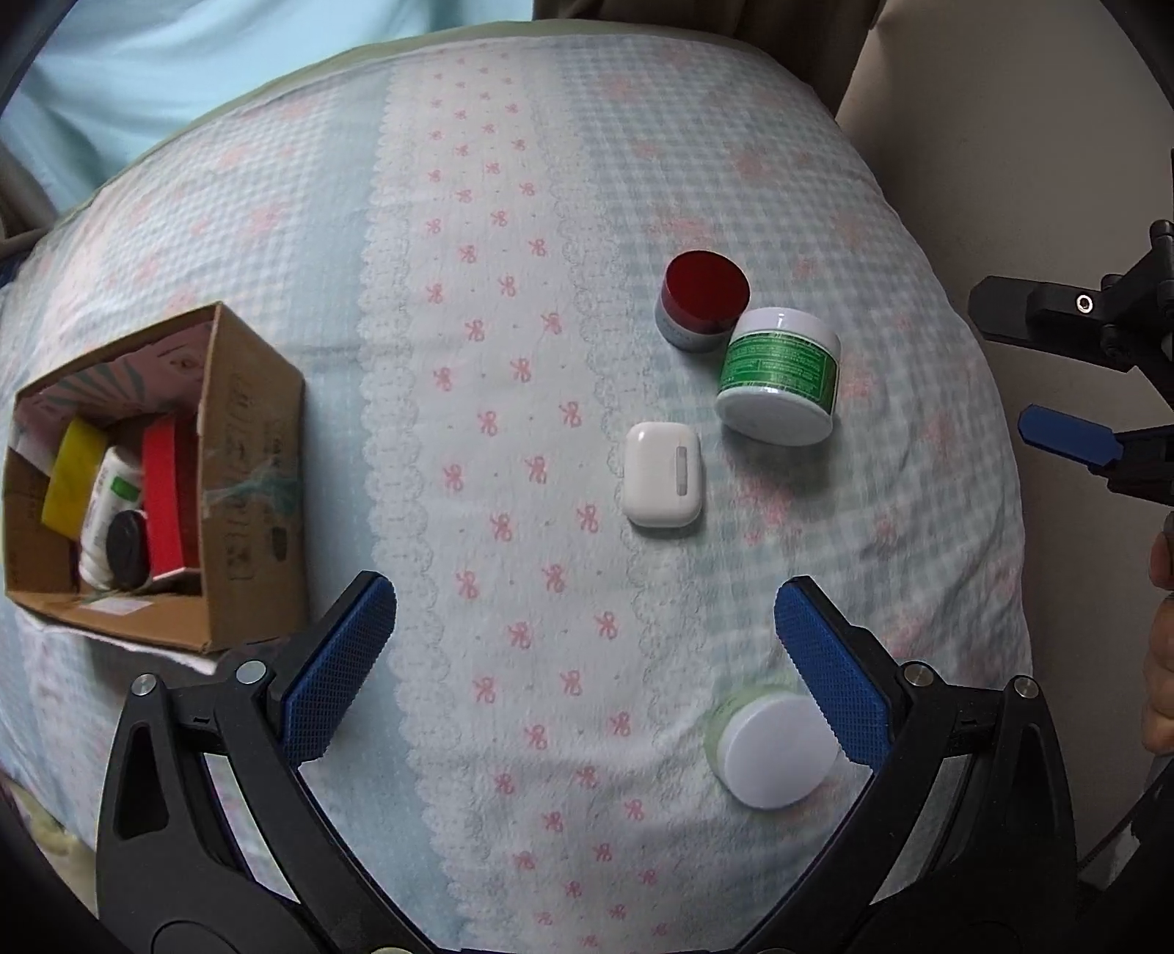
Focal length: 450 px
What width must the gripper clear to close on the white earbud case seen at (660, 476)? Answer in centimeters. 4.4 cm
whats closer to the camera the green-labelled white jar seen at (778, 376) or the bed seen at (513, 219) the green-labelled white jar
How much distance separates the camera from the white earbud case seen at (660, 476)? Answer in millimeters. 240 mm
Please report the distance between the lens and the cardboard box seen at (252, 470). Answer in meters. 0.186 m
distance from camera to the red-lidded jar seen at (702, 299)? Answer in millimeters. 246 mm
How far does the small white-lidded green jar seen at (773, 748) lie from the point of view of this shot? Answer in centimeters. 18.1 cm
